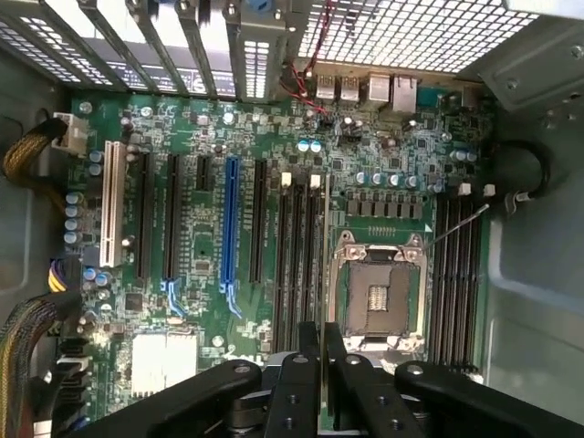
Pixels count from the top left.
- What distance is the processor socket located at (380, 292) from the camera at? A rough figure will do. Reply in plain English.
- Roughly 28 centimetres from the viewpoint.
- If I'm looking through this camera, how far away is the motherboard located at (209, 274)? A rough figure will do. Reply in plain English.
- That's 27 centimetres.
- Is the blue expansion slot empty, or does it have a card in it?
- The blue expansion slot is empty.
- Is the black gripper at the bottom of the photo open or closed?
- Closed or nearly closed
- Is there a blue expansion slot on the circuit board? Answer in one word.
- Yes
